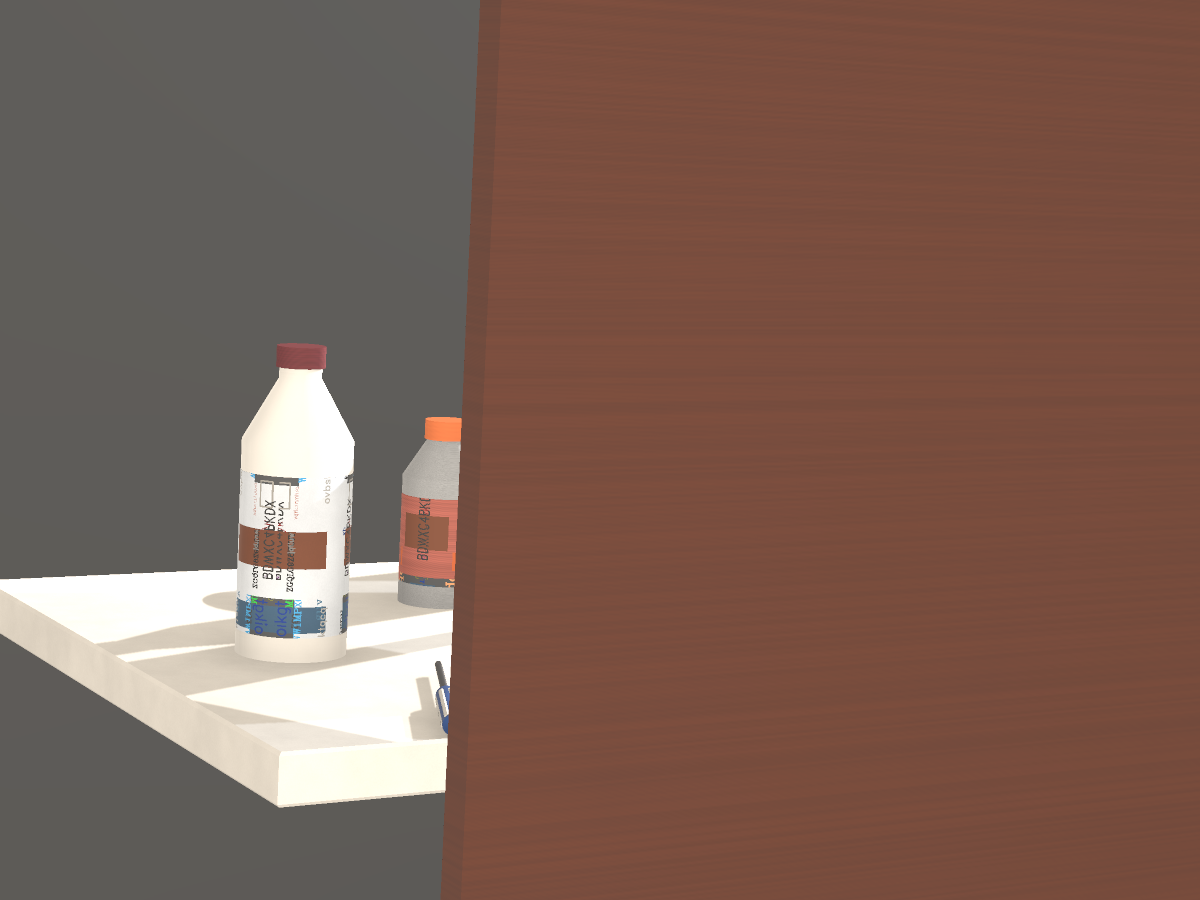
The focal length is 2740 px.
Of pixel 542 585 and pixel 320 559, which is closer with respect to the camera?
pixel 542 585

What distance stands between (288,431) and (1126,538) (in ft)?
1.701

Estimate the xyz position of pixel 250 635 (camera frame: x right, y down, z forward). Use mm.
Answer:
(-211, 112, 1659)

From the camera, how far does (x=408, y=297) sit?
7.653 ft

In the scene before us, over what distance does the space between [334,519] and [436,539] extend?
0.644 ft

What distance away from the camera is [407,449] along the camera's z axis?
235.2cm

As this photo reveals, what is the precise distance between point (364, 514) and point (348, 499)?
26.63 inches

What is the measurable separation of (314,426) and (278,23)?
2.262 ft

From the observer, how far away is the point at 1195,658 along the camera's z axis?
143.2 centimetres

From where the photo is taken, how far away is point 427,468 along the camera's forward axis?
184.4cm

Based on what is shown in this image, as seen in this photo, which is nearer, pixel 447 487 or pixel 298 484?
pixel 298 484

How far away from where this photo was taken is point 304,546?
1.646m

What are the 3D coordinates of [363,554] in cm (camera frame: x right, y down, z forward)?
(-20.2, 8.9, 234.5)

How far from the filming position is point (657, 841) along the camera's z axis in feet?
4.196

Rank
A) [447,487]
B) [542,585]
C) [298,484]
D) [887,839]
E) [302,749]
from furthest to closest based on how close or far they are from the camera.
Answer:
[447,487] > [298,484] > [302,749] > [887,839] > [542,585]

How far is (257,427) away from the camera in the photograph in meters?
1.651

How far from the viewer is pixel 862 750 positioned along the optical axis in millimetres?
1331

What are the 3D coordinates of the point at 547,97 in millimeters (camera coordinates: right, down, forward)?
(-23, -154, 1197)

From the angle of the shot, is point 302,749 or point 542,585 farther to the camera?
point 302,749

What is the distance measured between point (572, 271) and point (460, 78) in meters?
1.144

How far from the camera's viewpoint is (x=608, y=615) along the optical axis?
1.249 metres

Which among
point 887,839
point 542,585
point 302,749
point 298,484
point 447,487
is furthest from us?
point 447,487

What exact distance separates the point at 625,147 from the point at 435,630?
62.1 centimetres
